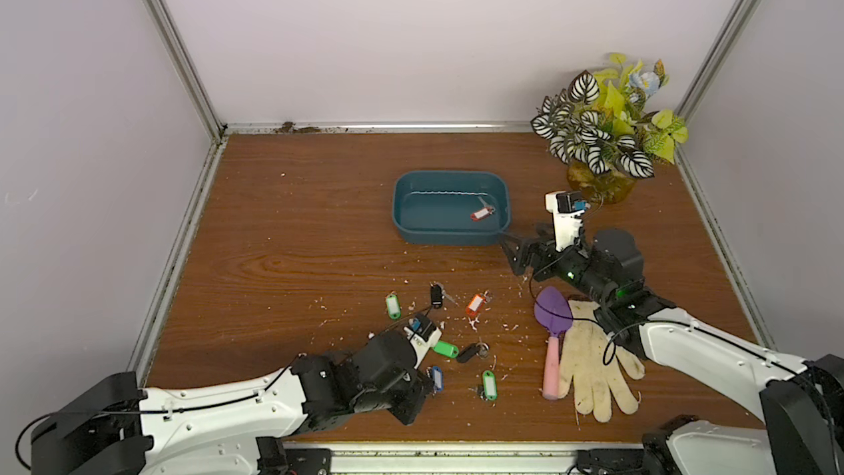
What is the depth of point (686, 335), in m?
0.569
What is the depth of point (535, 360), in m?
0.866
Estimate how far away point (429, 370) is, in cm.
84.8
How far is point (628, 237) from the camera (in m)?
0.674
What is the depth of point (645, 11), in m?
1.018
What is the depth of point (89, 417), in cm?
45.1
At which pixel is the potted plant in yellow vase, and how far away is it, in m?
(601, 126), 0.910 m
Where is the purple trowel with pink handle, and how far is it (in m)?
(554, 309), 0.908 m
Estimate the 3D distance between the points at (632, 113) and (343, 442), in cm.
81.9
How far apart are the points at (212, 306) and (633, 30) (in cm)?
103.9
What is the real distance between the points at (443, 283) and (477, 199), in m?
0.223
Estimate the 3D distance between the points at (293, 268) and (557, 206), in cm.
55.1
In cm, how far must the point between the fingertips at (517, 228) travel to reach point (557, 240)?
10.3
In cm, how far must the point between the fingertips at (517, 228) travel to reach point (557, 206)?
11.2
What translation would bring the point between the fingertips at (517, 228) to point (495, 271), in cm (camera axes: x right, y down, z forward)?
-1.6, 10.3, 13.4
